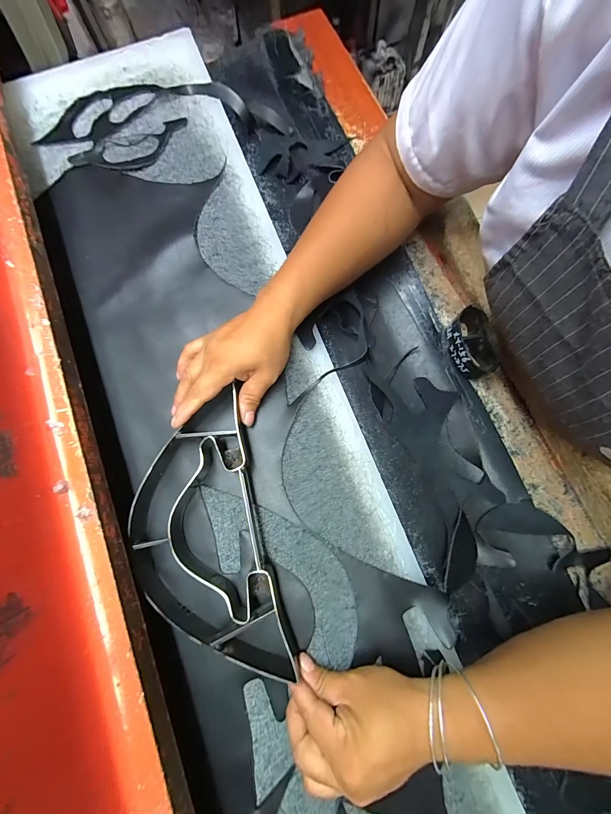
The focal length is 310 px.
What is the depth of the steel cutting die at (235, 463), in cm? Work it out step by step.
Endpoints: (231, 385), (297, 680)
Real size ≈ 29.2 cm
Size in the image = √((297 - 231)² + (680 - 385)²) = 302 px
Distance from the camera = focal length × real size / size in the image = 310 × 29.2 / 302 = 30.0 cm
